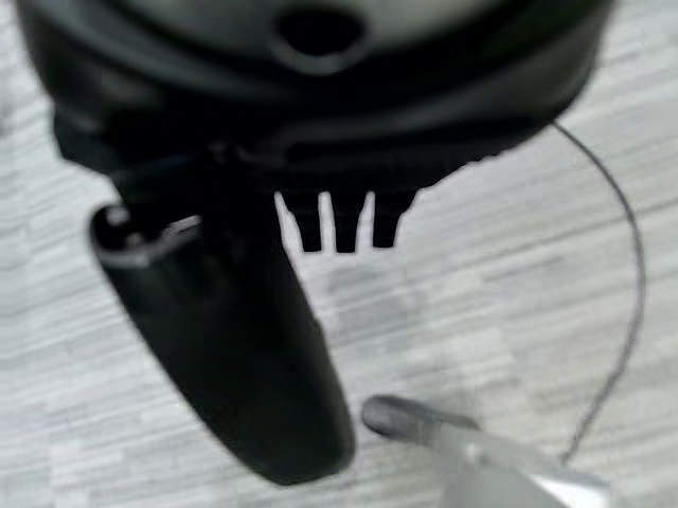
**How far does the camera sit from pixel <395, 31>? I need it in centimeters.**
Approximately 4.2 cm

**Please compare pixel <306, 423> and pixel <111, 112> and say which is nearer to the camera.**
Pixel <111, 112>

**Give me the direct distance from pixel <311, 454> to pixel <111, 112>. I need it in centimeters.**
Approximately 8.2 cm

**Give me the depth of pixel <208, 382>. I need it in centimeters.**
Approximately 6.3 cm

